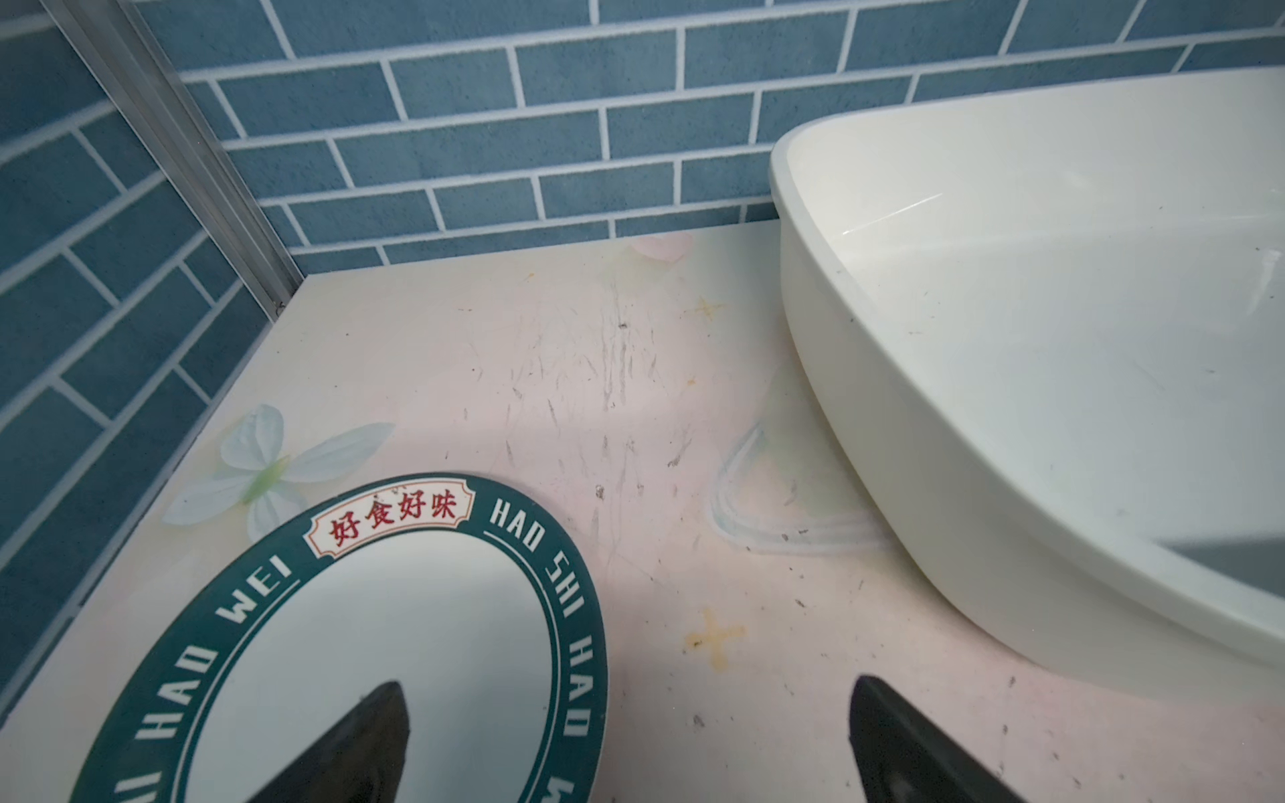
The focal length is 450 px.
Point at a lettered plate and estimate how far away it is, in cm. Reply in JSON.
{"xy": [425, 583], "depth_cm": 20.3}
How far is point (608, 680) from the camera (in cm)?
17.6
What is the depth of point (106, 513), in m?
0.278
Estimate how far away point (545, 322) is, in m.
0.332
